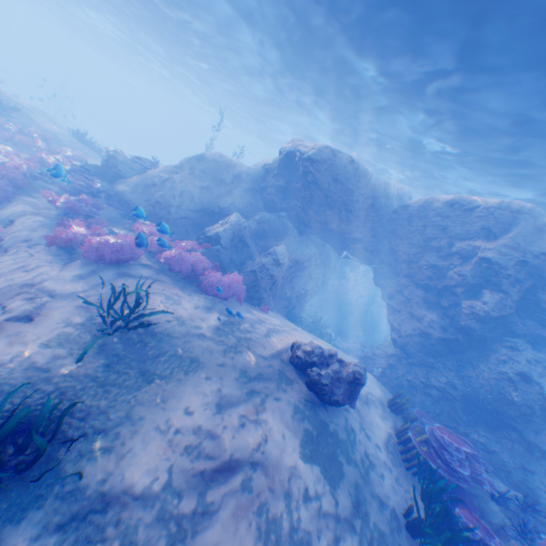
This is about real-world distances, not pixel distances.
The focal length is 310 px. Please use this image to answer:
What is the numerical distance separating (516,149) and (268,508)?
53.4 ft

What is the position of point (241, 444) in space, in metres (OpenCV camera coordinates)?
(-0.53, 2.97, 5.47)

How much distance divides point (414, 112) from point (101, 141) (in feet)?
175

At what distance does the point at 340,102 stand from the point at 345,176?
8.77m

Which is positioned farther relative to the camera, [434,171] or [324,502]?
[434,171]

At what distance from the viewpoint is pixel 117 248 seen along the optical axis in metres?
8.93

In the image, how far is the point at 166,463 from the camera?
191 inches

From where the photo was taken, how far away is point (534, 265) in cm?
1052

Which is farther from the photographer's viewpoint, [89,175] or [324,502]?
[89,175]

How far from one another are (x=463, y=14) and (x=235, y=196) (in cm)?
986

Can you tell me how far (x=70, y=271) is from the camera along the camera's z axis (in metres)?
8.23

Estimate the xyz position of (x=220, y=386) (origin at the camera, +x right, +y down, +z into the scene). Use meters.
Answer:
(-1.02, 2.24, 6.20)

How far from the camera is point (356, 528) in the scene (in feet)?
18.3

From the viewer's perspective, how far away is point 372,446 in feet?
24.2

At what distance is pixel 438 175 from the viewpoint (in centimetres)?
2088

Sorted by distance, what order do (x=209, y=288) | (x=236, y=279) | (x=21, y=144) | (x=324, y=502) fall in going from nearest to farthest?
(x=324, y=502)
(x=209, y=288)
(x=236, y=279)
(x=21, y=144)

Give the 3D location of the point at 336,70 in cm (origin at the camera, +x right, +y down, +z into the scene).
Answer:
(324, -1022, 1506)

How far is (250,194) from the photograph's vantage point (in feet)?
48.3

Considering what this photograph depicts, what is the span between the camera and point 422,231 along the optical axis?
1289 centimetres

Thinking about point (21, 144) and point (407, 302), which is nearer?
point (407, 302)

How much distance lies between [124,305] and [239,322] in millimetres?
3003

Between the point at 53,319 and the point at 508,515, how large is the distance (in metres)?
10.9

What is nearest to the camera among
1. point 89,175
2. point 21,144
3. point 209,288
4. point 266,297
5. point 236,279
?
point 209,288
